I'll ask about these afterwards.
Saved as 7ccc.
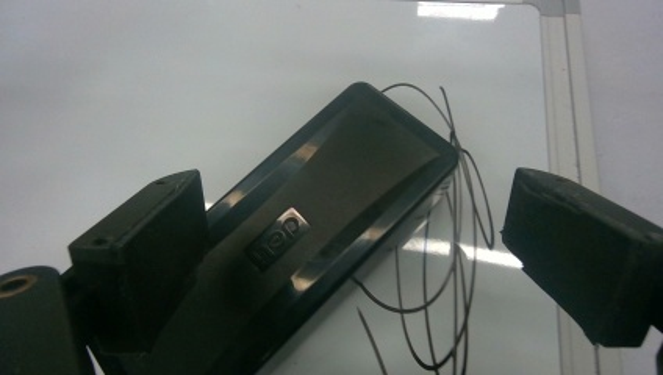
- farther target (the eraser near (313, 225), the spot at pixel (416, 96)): The spot at pixel (416, 96)
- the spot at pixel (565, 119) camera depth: 5.7 in
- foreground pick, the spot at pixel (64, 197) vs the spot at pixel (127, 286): The spot at pixel (127, 286)
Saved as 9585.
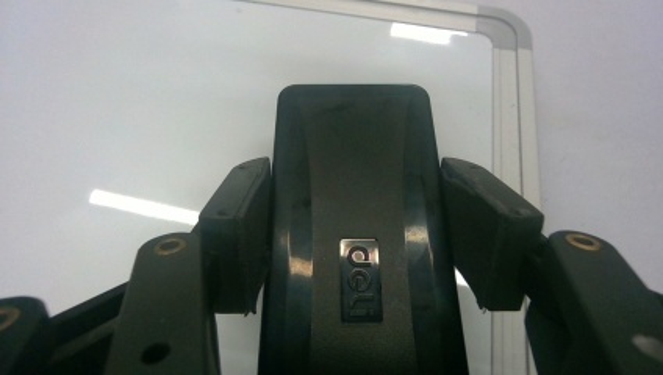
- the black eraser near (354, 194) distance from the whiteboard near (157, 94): 4.5 in
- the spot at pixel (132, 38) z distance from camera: 6.5 in
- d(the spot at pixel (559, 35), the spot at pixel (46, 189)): 9.8 in
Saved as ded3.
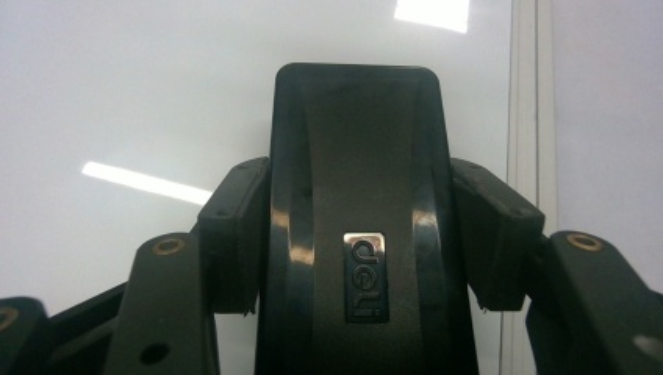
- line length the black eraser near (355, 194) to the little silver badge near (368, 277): 0.8 in
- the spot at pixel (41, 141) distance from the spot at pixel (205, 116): 2.4 in
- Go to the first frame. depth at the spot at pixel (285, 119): 6.4 in
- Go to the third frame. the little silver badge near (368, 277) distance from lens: 3.0 in
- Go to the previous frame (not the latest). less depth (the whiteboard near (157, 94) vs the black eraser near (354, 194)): The black eraser
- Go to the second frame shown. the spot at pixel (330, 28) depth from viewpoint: 6.5 in
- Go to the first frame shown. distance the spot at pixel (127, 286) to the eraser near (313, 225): 2.2 in
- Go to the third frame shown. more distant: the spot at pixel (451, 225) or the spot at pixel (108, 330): The spot at pixel (451, 225)
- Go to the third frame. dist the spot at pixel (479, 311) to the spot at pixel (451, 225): 1.3 in
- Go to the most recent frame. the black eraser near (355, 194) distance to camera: 3.3 in
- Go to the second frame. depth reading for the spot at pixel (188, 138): 5.6 in
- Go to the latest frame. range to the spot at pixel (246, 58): 5.6 in
